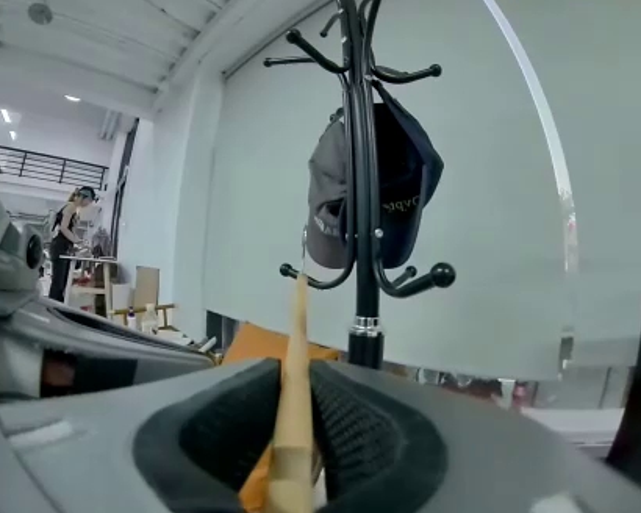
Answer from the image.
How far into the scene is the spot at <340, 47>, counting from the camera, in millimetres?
Close to 899 millimetres.
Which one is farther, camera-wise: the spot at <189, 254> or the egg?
No egg in view, so I can't say.
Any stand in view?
yep
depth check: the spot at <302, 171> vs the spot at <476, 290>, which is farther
The spot at <302, 171> is further away.
